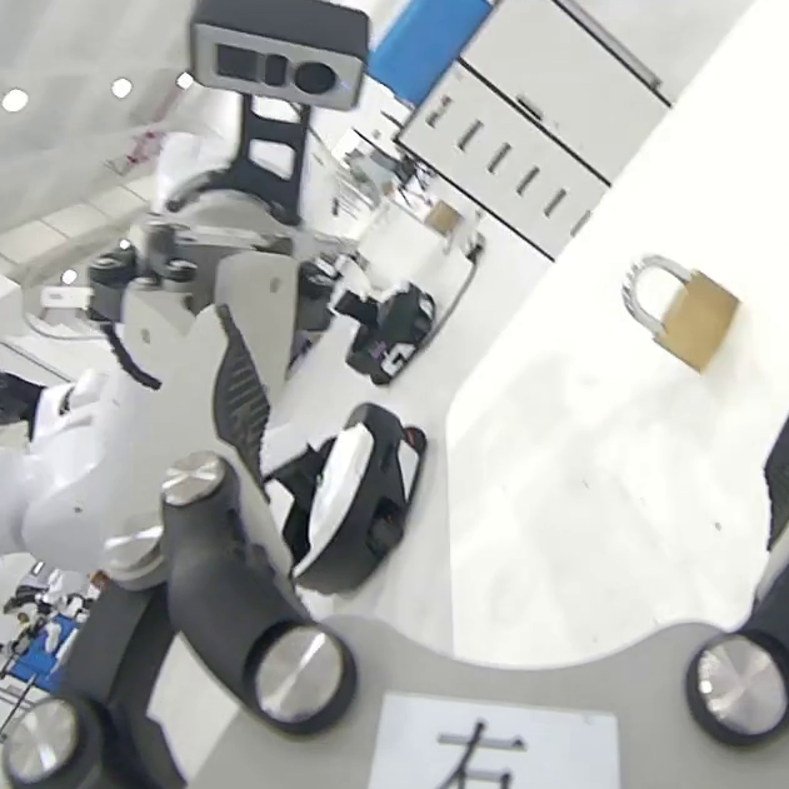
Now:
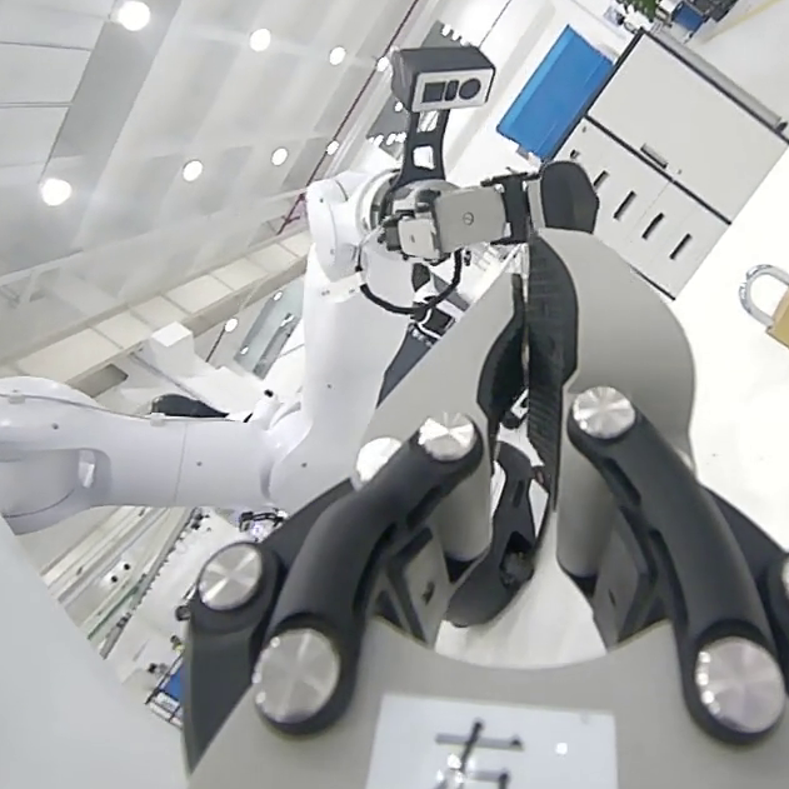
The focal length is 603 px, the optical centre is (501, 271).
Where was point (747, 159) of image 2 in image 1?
[626, 117]
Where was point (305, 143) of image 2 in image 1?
[152, 74]
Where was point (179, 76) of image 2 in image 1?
out of view
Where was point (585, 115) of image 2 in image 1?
[459, 59]
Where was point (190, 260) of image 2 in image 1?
[21, 206]
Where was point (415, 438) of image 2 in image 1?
moved
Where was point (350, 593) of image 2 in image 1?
on the gripper
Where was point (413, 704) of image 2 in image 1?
on the gripper
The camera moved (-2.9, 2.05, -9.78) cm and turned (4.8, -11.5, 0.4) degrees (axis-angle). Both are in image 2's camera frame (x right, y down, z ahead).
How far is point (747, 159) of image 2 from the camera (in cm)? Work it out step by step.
Match in image 1: (626, 117)
Lens distortion: small
With the camera's turn undone = (626, 117) rotated by (-4.8, 11.5, -0.4) degrees = (755, 161)
Disparity in x = 755 - 747 = 8 px, too small to triangulate
Depth ≈ 195.1 cm
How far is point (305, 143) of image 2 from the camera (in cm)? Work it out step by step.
Match in image 1: (152, 74)
Lens distortion: too large to triangulate
Depth ≈ 609.6 cm
